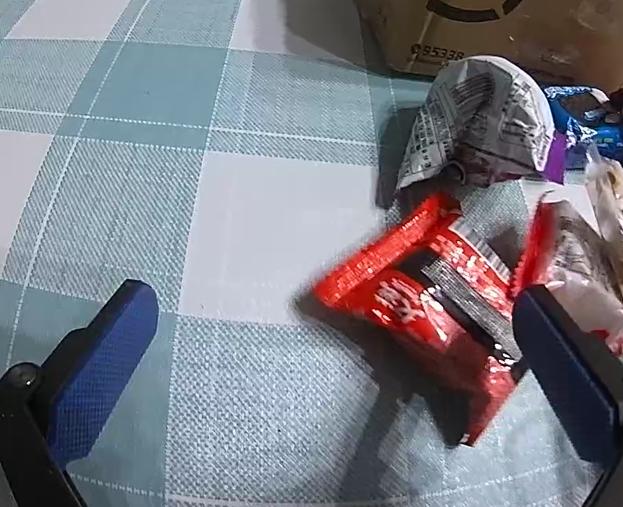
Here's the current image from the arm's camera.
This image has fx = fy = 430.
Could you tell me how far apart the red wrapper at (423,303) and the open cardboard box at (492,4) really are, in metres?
approximately 0.153m
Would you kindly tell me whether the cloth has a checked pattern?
Yes, it does.
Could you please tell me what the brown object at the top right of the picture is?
It is a cardboard box.
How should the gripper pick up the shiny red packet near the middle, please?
Gently, without crushing it.
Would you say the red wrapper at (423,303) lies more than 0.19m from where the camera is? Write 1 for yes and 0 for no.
0
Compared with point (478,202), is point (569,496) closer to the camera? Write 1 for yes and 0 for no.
1
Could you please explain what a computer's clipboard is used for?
It temporarily holds copied or cut data so that it can be pasted elsewhere.
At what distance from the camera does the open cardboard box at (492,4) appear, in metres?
approximately 0.173m
